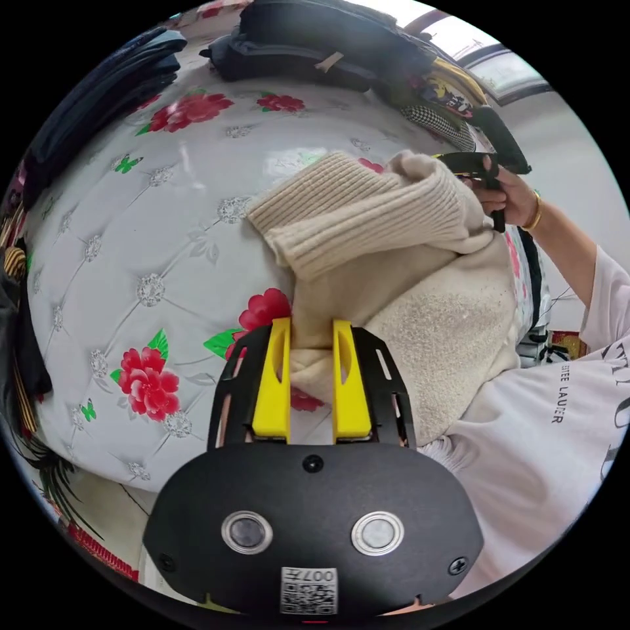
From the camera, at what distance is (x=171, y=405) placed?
18.1 cm

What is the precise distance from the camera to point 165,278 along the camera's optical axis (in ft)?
0.599

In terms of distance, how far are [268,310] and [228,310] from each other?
0.050 metres

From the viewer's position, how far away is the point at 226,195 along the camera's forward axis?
202 millimetres

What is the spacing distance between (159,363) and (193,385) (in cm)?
5.5

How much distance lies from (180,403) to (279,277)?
0.692ft

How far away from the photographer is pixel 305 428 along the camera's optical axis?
23.4 centimetres

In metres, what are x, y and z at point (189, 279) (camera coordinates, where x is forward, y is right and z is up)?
(0.193, -0.160, 0.050)

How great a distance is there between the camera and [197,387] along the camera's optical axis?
195mm

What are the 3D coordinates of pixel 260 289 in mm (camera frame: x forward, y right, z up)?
(221, -72, 39)

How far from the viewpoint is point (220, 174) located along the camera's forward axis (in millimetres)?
197

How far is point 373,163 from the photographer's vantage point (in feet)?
0.900

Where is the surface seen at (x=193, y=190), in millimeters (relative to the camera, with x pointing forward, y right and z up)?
(186, -177, 183)

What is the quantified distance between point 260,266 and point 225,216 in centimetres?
8.8

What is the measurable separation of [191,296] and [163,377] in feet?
0.366

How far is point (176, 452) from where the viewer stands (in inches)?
6.85

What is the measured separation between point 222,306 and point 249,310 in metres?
0.033

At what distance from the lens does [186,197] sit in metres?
0.184
